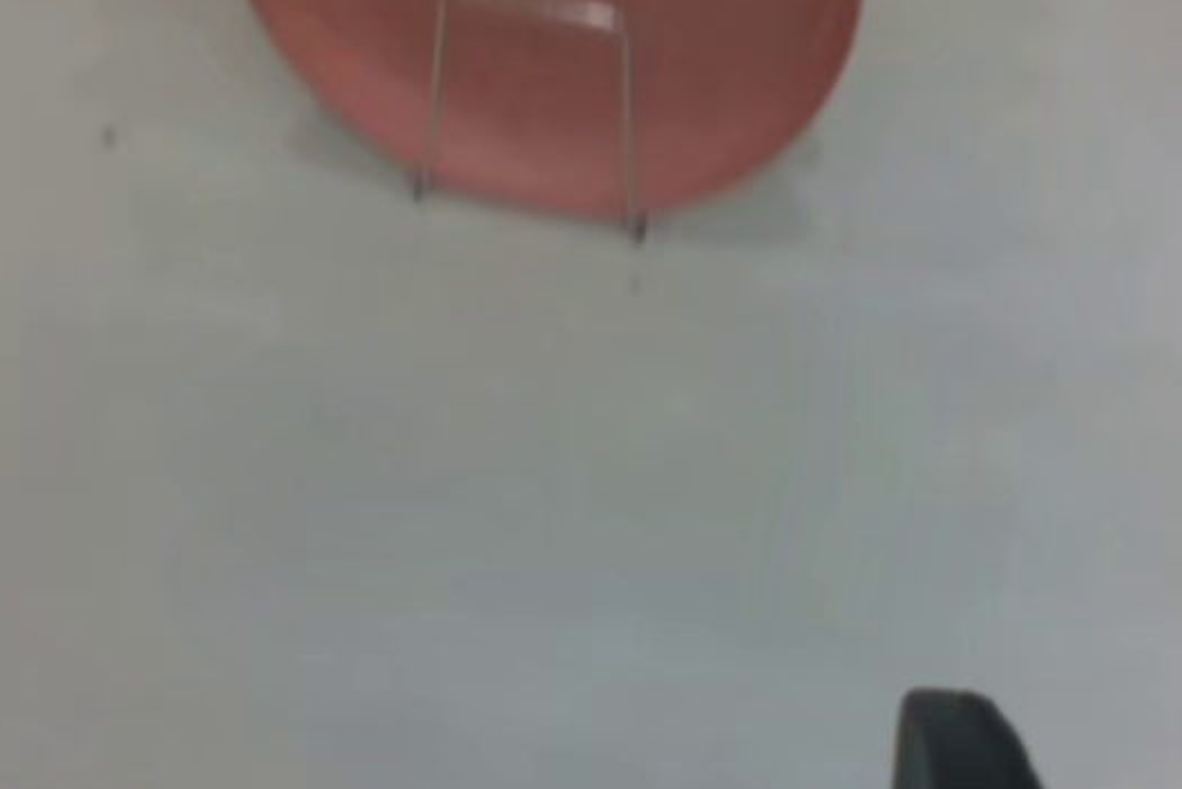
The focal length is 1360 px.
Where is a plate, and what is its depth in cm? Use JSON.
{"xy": [738, 39], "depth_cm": 48.2}
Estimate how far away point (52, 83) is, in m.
0.519
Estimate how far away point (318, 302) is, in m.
0.486
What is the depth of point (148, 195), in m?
0.501
